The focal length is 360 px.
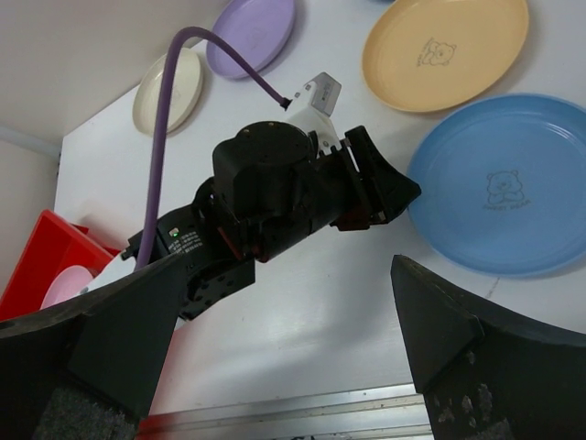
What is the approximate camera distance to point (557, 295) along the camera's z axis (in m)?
0.341

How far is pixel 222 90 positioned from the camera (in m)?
0.675

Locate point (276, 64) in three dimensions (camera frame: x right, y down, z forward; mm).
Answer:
(-44, -265, 622)

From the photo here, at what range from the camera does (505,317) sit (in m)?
0.082

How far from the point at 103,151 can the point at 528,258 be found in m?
0.863

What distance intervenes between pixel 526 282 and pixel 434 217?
0.371 ft

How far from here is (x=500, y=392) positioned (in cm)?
6.8

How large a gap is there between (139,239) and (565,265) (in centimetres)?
38.1

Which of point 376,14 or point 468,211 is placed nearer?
point 468,211

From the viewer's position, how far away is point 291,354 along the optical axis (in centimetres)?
46.1

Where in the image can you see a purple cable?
[240, 60]

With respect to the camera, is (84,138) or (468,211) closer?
(468,211)

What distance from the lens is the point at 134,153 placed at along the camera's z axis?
0.768 metres

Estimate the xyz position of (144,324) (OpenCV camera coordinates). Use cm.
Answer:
(-4.8, 3.3, 11.0)

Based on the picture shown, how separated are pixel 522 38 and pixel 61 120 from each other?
3.293ft

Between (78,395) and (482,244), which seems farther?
(482,244)

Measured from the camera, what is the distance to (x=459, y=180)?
413 millimetres

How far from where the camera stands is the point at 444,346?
0.094m
